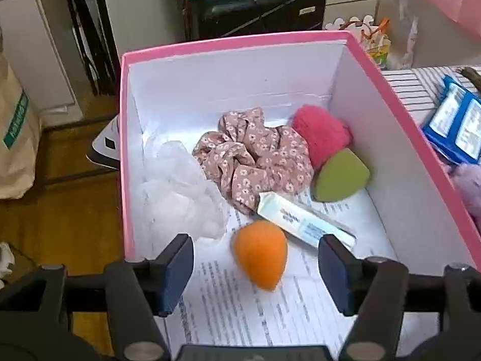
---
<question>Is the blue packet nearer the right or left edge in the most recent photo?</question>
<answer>Right.</answer>
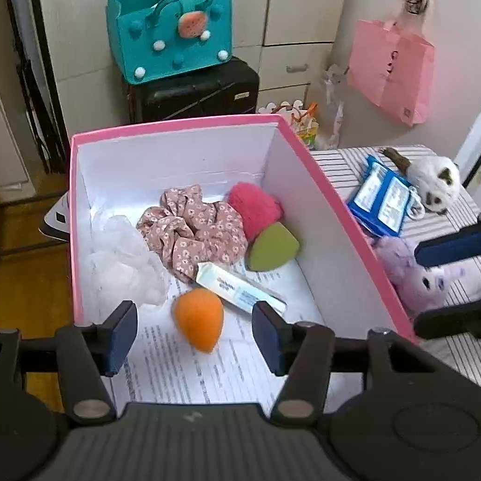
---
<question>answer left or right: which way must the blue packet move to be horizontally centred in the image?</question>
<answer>Left.</answer>
